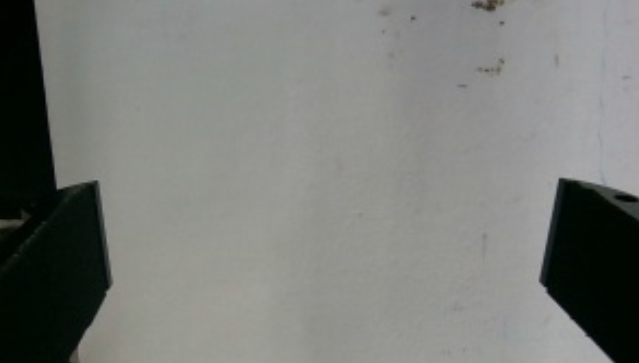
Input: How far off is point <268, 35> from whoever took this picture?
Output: 24.5 cm
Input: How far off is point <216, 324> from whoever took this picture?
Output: 27.0 cm
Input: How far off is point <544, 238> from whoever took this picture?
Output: 27.7 cm
